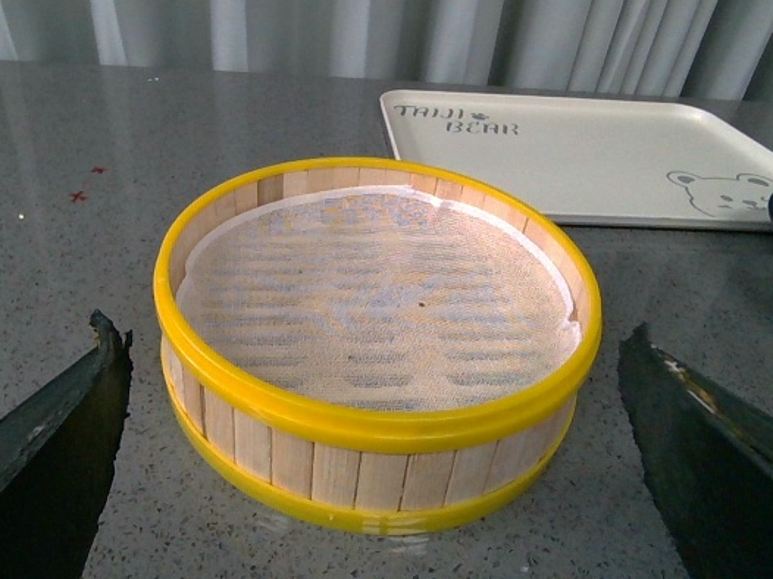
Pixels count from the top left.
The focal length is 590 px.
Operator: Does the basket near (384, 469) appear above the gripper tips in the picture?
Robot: no
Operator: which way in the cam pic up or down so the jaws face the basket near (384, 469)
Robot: down
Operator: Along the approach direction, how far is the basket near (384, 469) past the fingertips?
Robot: 2.6 inches
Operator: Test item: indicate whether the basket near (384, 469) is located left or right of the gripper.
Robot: right
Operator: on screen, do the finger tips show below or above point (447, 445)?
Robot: above
